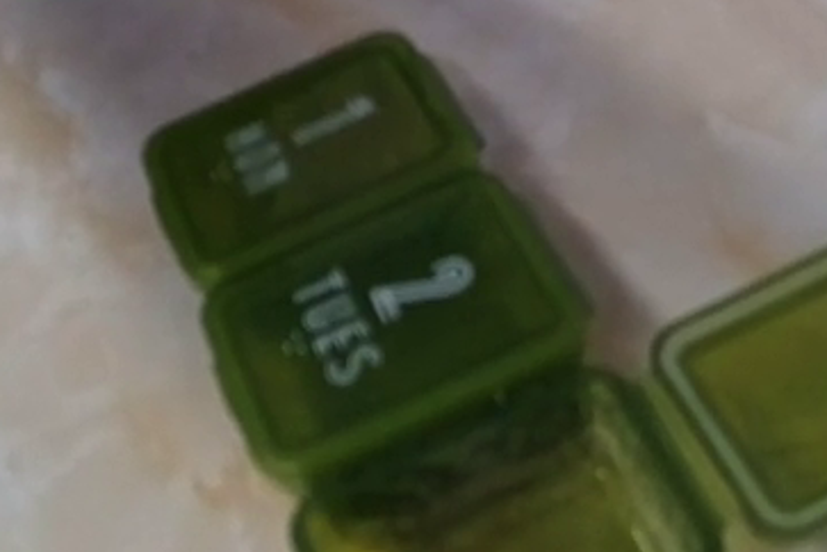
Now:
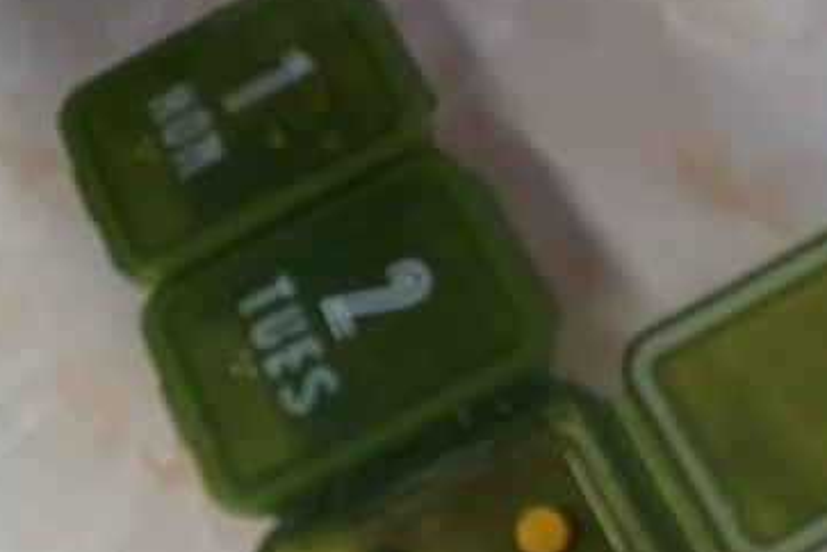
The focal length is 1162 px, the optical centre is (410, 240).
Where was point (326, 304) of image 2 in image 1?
[375, 293]
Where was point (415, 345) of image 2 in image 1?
[457, 330]
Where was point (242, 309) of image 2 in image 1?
[296, 297]
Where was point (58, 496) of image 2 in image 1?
[103, 515]
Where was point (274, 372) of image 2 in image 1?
[322, 350]
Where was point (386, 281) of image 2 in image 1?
[430, 274]
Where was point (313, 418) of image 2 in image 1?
[356, 388]
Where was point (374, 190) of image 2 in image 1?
[429, 205]
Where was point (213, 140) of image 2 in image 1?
[280, 165]
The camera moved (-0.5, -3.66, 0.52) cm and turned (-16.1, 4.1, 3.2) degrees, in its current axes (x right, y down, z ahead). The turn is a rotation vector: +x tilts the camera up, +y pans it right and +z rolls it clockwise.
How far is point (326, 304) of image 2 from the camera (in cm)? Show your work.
In image 1: (375, 293)
Lens distortion: small
Corrected for the turn = (375, 293) rotated by (16.1, -4.1, -3.2) degrees = (283, -35)
Parallax in y = -35 - 304 = -339 px
Pixels from centre = -35 - 240 = -275 px
Depth = (focal length * move down - pixels from centre * move ahead) / parallax = (1162 * (-3.66) - (-275) * 0.52) / (-339) = (-4252.92 - (-143)) / (-339) = -4109.92 / (-339) = 12.1 cm
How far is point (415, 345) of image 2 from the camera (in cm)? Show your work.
In image 1: (457, 330)
Lens distortion: small
Corrected for the turn = (457, 330) rotated by (16.1, -4.1, -3.2) degrees = (369, 0)
Parallax in y = 0 - 345 = -345 px
Pixels from centre = 0 - 240 = -240 px
Depth = (focal length * move down - pixels from centre * move ahead) / parallax = (1162 * (-3.66) - (-240) * 0.52) / (-345) = (-4252.92 - (-124.8)) / (-345) = -4128.12 / (-345) = 12.0 cm
